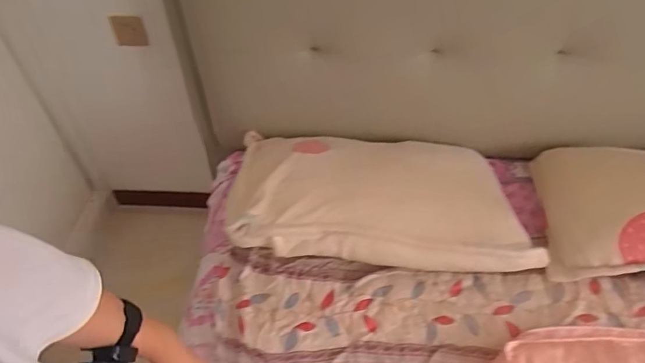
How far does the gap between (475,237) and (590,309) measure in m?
0.27

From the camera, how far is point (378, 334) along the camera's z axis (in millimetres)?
952

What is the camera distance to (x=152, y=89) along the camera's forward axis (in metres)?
1.96

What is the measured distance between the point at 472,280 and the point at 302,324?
38.2cm

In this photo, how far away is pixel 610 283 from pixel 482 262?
281 millimetres

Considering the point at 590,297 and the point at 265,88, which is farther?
the point at 265,88

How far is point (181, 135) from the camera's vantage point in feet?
7.22

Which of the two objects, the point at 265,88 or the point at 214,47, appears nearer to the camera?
the point at 214,47

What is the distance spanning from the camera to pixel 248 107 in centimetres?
203.8

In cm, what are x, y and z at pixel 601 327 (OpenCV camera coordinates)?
(54.9, 28.8, 91.9)

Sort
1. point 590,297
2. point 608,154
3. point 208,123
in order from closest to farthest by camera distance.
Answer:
1. point 590,297
2. point 608,154
3. point 208,123

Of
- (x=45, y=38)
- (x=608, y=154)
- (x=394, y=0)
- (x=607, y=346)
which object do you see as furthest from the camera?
(x=45, y=38)

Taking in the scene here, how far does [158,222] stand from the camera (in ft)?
6.11

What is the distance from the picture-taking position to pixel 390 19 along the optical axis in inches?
62.64

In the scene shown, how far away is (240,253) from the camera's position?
3.533 feet

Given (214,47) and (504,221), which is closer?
(504,221)

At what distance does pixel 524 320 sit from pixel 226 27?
130.8cm

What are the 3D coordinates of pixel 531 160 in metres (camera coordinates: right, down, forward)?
(0.551, -0.055, 1.231)

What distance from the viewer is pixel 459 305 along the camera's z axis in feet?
3.23

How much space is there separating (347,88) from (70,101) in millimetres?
1124

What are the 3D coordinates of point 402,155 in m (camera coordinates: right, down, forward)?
(0.190, -0.063, 1.109)

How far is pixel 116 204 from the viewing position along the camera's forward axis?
6.206 feet

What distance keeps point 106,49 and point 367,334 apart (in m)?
1.47
